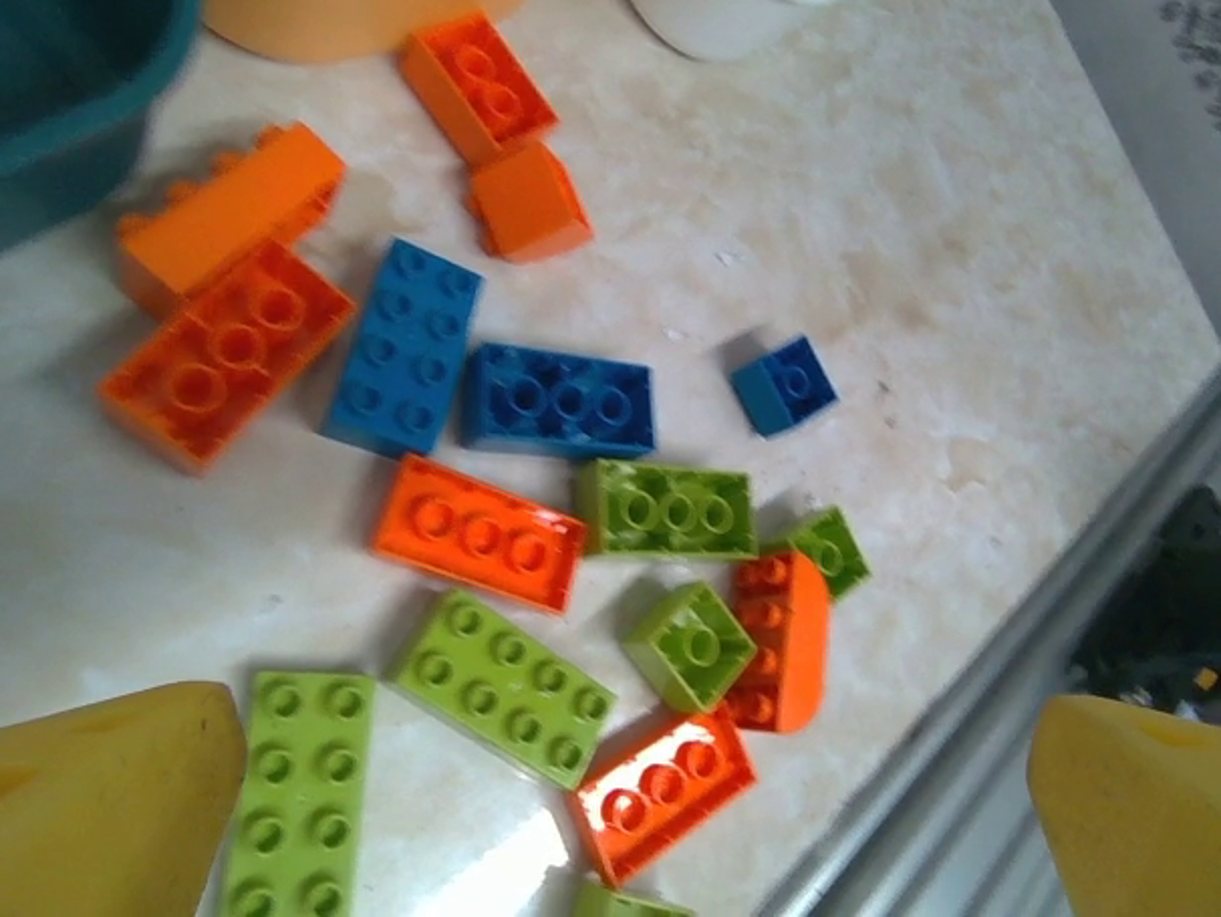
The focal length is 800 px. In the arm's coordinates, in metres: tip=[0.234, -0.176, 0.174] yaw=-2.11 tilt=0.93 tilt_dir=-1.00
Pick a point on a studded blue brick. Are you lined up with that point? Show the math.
Studded blue brick: at (399, 373)
Where the gripper would land if it went straight down: (352, 722)
Offset right in the image ~ 0.000 m
Offset up in the image ~ 0.100 m
Image right, in the arm's axes = (cos(yaw), sin(yaw)) = (cos(-2.11), sin(-2.11)) = (-0.513, -0.858)
Image up, in the arm's axes = (-sin(yaw), cos(yaw)) = (0.858, -0.513)
Move = offset right * image right + offset up * image up = 0.000 * (-0.513, -0.858) + 0.100 * (0.858, -0.513) = (0.086, -0.051) m
Goal = tip + move = (0.234, -0.176) + (0.086, -0.051) = (0.320, -0.227) m
Length of the move = sqrt(0.086**2 + (-0.051)**2) = 0.100 m
Lined up (within 0.02 m)? 0.100 >= 0.02, so no
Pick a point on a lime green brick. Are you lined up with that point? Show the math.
Lime green brick: at (472, 666)
Where the gripper would land if it went straight down: (352, 722)
Offset right in the image ~ 0.030 m
Offset up in the image ~ 0.017 m
Image right, in the arm's axes = (cos(yaw), sin(yaw)) = (cos(-2.11), sin(-2.11)) = (-0.513, -0.858)
Image up, in the arm's axes = (-sin(yaw), cos(yaw)) = (0.858, -0.513)
Move = offset right * image right + offset up * image up = 0.030 * (-0.513, -0.858) + 0.017 * (0.858, -0.513) = (-0.001, -0.034) m
Goal = tip + move = (0.234, -0.176) + (-0.001, -0.034) = (0.233, -0.210) m
Length of the move = sqrt((-0.001)**2 + (-0.034)**2) = 0.034 m
Lined up (within 0.02 m)? 0.034 >= 0.02, so no
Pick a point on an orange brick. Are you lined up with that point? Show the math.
Orange brick: at (212, 367)
Where the gripper would land if it went straight down: (352, 722)
Offset right in the image ~ -0.050 m
Offset up in the image ~ 0.091 m
Image right, in the arm's axes = (cos(yaw), sin(yaw)) = (cos(-2.11), sin(-2.11)) = (-0.513, -0.858)
Image up, in the arm's axes = (-sin(yaw), cos(yaw)) = (0.858, -0.513)
Move = offset right * image right + offset up * image up = -0.050 * (-0.513, -0.858) + 0.091 * (0.858, -0.513) = (0.104, -0.004) m
Goal = tip + move = (0.234, -0.176) + (0.104, -0.004) = (0.338, -0.180) m
Length of the move = sqrt(0.104**2 + (-0.004)**2) = 0.104 m
Lined up (within 0.02 m)? 0.104 >= 0.02, so no
